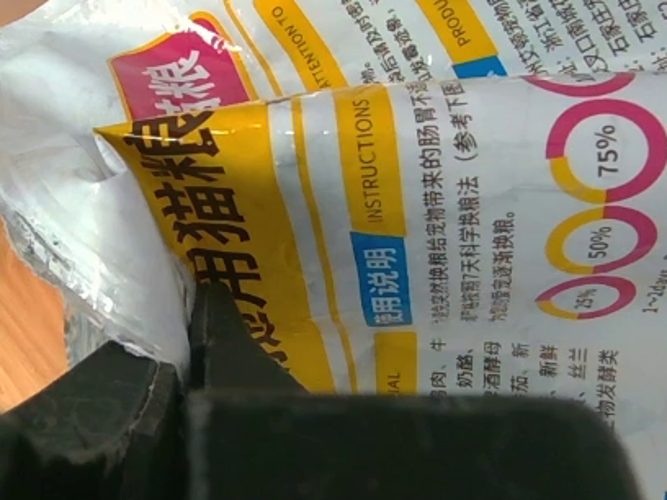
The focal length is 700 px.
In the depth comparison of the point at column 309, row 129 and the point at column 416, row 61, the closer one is the point at column 309, row 129.
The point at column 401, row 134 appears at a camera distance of 13.0cm.
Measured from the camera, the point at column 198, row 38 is 15.1cm away.
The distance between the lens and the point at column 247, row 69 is 15.1cm.
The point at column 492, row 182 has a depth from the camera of 13.4cm.
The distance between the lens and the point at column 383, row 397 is 3.6cm.
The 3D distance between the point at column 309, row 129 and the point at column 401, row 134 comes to 1.7cm.
